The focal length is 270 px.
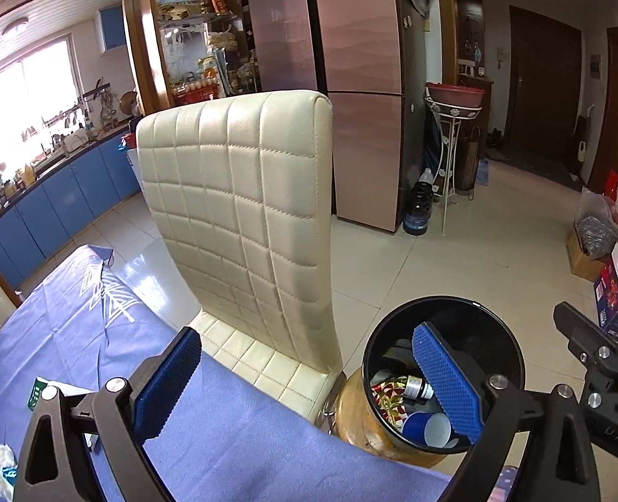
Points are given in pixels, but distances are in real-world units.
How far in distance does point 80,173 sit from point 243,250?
2.849 m

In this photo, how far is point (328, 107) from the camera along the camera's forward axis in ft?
0.784

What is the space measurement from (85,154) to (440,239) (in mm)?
3218

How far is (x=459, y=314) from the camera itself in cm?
35.0

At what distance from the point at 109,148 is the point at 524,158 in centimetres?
475.9

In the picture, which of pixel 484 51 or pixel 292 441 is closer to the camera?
pixel 292 441

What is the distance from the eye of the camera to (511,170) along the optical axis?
86.06 inches

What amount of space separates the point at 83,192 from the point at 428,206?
3.109 meters

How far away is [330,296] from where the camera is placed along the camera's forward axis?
37.4cm

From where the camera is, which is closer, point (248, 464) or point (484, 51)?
point (248, 464)

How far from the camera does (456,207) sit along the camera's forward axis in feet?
5.601

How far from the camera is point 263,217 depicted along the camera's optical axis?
1.056ft

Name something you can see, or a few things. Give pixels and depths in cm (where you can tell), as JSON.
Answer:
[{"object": "green packet", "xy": [36, 395]}, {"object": "white wad", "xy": [5, 470]}, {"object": "bench", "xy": [262, 222], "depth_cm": 32.6}]

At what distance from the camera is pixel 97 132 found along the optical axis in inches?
89.08

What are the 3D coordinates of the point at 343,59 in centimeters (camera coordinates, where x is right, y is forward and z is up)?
(16.3, 103.4, 88.7)

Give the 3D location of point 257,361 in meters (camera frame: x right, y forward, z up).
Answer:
(-0.113, 0.561, -0.244)

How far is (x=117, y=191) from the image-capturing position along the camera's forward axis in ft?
7.941

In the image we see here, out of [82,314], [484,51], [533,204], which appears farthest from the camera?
[484,51]
